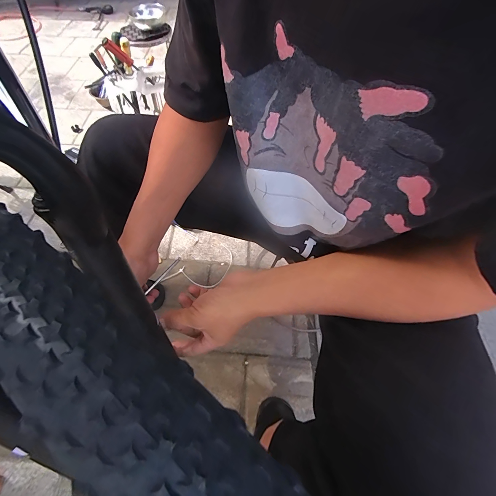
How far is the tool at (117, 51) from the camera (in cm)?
81.7
